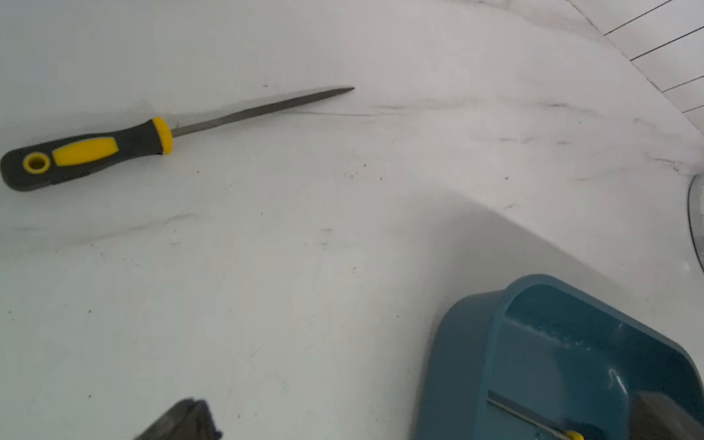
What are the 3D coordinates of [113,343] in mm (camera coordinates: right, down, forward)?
(-99, 47, 209)

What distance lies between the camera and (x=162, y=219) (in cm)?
22.3

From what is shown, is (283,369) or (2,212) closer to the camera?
(2,212)

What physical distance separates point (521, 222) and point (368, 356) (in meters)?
0.170

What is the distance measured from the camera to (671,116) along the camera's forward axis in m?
0.531

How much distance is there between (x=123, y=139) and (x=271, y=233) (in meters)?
0.082

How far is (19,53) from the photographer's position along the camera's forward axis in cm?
20.1

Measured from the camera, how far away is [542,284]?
25.6 cm

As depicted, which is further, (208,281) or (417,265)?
(417,265)

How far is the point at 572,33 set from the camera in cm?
43.9

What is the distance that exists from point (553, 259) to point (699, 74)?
0.358 metres

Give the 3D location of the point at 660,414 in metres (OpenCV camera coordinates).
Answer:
(0.058, 0.034, 0.082)

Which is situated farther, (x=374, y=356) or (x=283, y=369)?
(x=374, y=356)

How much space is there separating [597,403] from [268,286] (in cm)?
28.9

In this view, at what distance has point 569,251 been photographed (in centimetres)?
38.0

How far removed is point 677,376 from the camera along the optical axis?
1.112ft

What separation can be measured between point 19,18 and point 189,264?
0.124 meters

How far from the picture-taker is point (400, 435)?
0.899ft

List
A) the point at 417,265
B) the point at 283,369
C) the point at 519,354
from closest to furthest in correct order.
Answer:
the point at 283,369, the point at 417,265, the point at 519,354

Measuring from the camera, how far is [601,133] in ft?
1.442

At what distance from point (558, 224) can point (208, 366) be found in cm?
29.7

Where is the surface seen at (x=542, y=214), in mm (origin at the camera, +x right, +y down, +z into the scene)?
(166, -5, 370)

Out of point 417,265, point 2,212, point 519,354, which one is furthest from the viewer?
point 519,354
